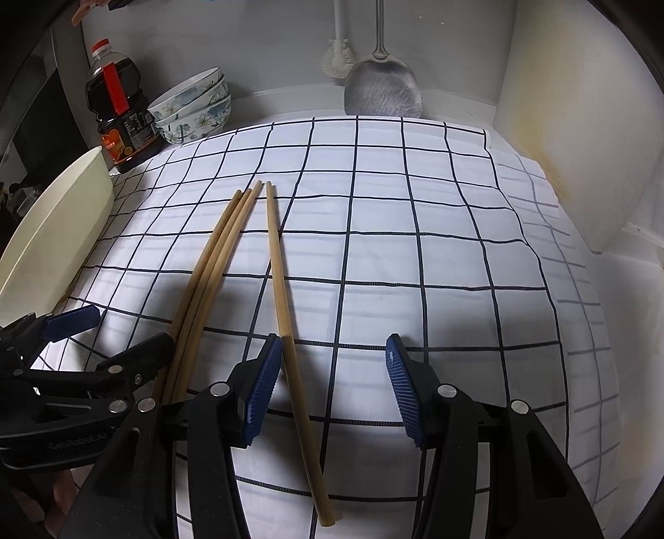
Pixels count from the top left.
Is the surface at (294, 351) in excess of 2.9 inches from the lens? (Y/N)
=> Y.
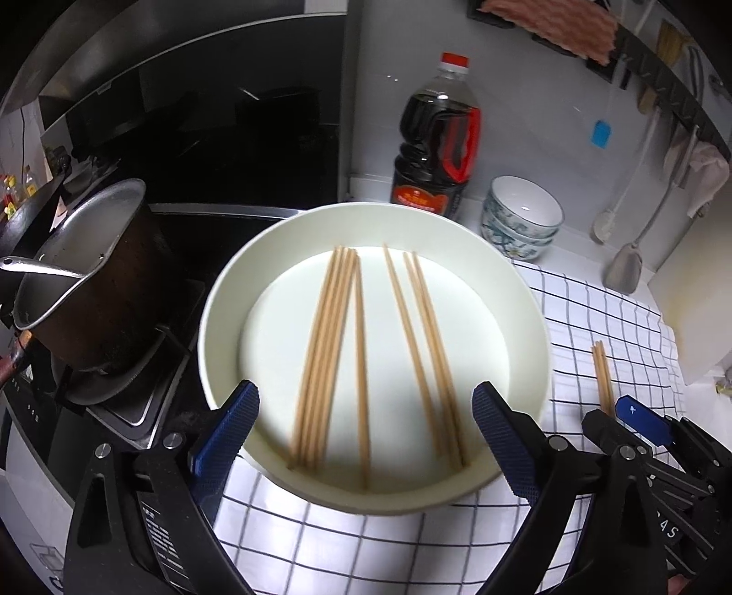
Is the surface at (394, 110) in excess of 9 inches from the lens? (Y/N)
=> Y.
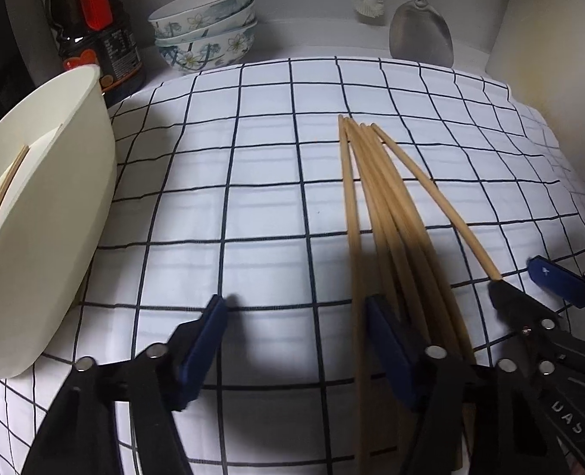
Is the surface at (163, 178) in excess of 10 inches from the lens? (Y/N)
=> N.
